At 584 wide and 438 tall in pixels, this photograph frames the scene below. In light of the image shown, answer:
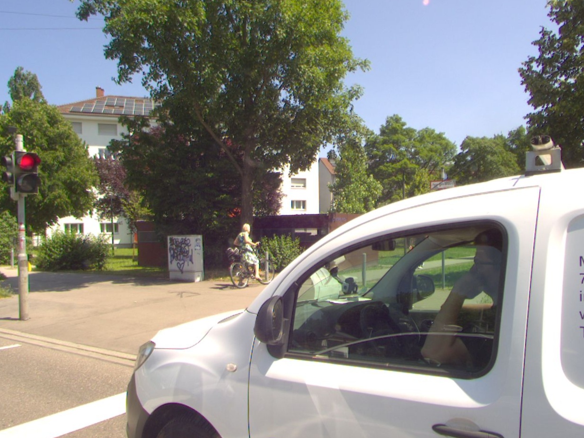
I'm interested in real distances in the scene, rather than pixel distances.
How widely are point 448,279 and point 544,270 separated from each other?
391 mm

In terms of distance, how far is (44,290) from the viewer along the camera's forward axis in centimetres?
1250

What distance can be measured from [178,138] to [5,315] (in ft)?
32.0

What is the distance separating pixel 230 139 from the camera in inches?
627

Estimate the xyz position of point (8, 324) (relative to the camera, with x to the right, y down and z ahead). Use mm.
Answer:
(-5073, 1821, 8308)

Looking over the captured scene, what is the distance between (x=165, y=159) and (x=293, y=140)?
4.44 metres

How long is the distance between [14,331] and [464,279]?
8.23m

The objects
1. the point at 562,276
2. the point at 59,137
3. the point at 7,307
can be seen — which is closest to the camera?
the point at 562,276

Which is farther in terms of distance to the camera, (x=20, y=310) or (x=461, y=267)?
(x=20, y=310)

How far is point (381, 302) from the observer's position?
3398mm

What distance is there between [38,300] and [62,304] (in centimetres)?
104

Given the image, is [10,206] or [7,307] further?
[10,206]

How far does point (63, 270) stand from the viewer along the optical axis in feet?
63.2

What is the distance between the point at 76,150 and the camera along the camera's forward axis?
101 feet

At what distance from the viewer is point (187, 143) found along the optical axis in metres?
17.4

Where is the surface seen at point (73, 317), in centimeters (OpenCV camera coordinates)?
(-406, 178, 864)

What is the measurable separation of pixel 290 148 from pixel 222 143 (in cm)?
237

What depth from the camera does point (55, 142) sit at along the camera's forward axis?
30.0m

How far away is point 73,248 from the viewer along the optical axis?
789 inches

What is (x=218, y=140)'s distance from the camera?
15.8 meters

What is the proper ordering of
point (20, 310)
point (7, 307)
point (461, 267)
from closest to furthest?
1. point (461, 267)
2. point (20, 310)
3. point (7, 307)

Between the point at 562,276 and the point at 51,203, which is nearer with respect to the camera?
the point at 562,276

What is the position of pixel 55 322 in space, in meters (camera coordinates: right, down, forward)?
(-4.23, 1.79, 8.32)
